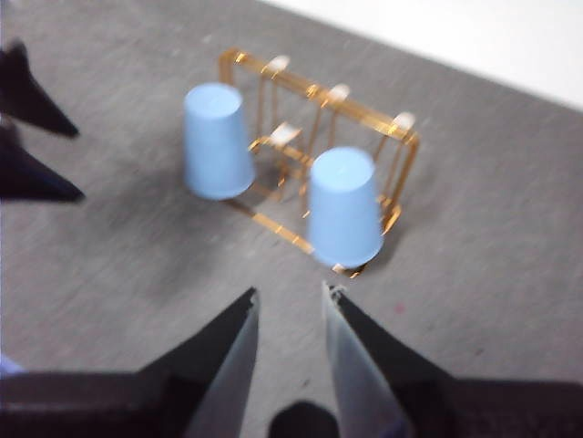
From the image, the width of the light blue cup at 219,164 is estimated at 7 cm.
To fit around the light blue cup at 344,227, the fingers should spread 7 cm.
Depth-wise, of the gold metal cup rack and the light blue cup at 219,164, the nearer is the light blue cup.
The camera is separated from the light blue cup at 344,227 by 39 cm.
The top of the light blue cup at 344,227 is 15 cm above the table.
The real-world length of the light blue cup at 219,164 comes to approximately 12 cm.
